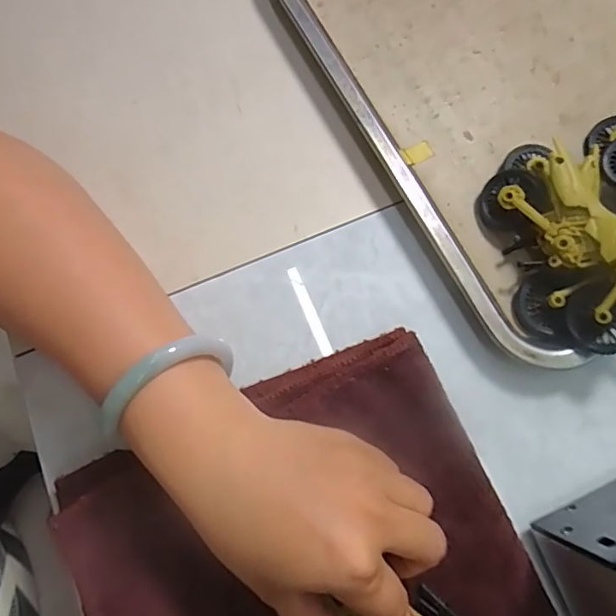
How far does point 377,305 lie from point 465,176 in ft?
0.336

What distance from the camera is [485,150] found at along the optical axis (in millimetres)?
317

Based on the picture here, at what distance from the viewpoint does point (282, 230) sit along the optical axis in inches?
12.17

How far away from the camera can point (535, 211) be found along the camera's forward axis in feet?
0.939

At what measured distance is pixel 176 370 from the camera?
22.7 cm

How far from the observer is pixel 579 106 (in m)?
0.325

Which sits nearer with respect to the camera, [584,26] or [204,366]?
[204,366]

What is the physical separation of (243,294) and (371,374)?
0.293 ft

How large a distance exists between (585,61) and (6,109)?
40.9 cm

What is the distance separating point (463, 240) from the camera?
30.9cm

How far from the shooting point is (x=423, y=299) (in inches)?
12.11

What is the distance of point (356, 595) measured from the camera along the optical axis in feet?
0.682

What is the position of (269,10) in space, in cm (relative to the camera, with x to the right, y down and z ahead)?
(-2.8, -21.1, 33.5)

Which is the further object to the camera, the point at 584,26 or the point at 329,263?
the point at 584,26

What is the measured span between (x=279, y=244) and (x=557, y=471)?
205 millimetres

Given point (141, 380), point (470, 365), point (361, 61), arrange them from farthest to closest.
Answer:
point (361, 61), point (470, 365), point (141, 380)

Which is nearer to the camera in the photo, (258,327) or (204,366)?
(204,366)

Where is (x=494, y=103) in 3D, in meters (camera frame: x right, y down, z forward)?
(0.125, -0.138, 0.321)

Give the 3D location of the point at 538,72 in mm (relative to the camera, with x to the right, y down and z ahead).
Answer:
(160, -164, 328)

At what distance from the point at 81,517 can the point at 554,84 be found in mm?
384

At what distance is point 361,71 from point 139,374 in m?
0.246

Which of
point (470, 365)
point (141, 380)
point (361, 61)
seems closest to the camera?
point (141, 380)

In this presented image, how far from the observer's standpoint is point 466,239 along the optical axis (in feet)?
1.015
